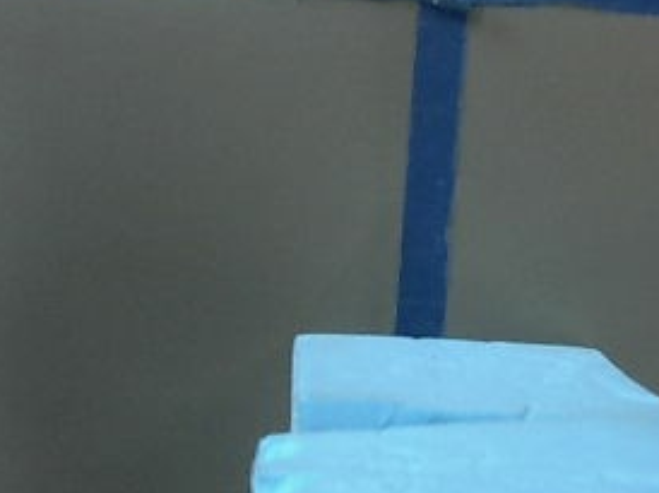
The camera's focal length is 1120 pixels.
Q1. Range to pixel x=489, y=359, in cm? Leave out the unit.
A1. 20.6

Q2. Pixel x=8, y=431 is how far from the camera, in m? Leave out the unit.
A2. 0.227

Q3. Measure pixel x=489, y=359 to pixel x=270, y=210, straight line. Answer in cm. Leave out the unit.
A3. 5.2

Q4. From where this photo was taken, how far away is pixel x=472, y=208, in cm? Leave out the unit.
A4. 22.1

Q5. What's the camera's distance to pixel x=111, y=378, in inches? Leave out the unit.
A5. 8.9

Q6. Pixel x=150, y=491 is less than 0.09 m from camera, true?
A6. No

